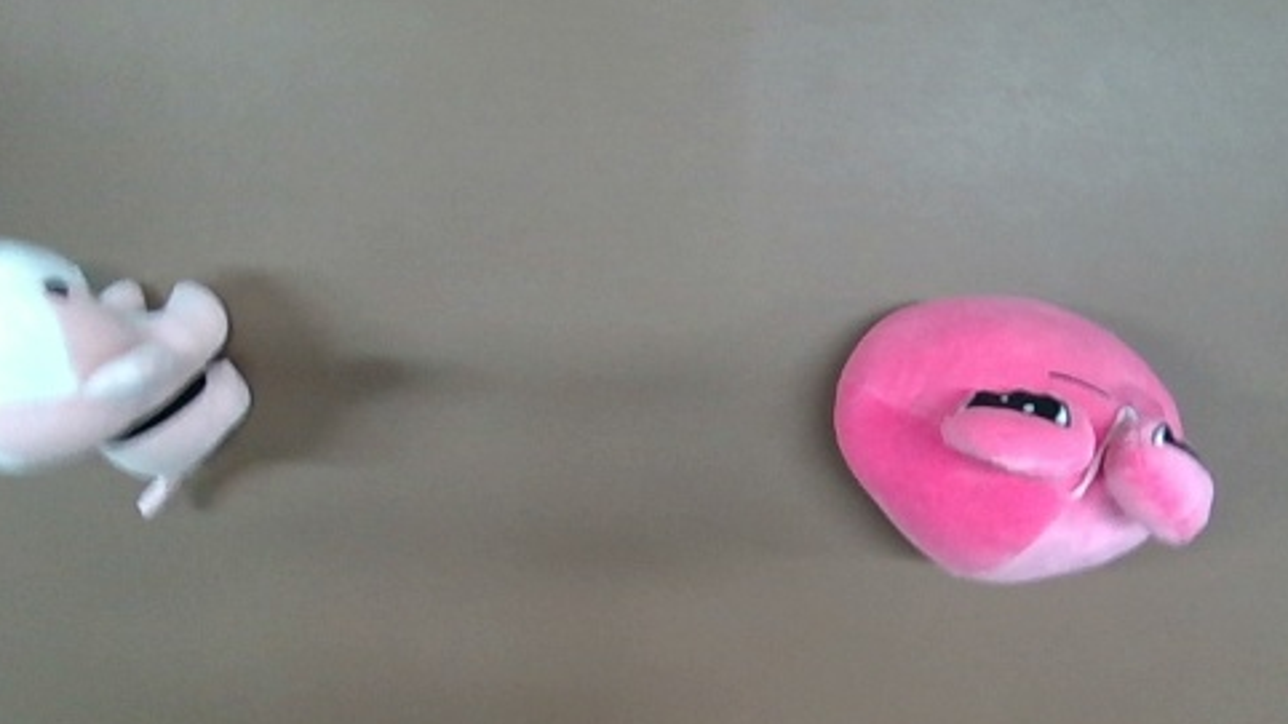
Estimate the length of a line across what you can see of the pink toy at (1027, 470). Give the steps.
True size ≈ 14.7 cm
Endpoints: (982, 298), (1055, 574)
Size in pixels = √((1055 − 982)² + (574 − 298)²) = 285 px
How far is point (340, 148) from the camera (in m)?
0.62
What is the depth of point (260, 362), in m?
0.66
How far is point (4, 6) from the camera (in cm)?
61.2
